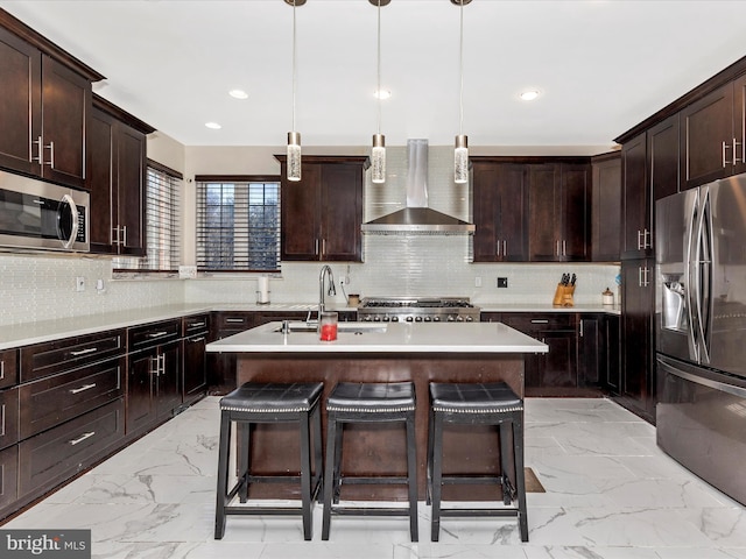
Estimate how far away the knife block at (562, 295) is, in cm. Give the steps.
Edge pixels: (561, 283), (561, 307)
Actual size ≈ 26.1 cm
Size in pixels = 307 − 283 = 24 px
Focal length ≈ 450 px
Distance from the camera = focal length × actual size / size in pixels = 450 × 26.1 / 24 = 489.4 cm
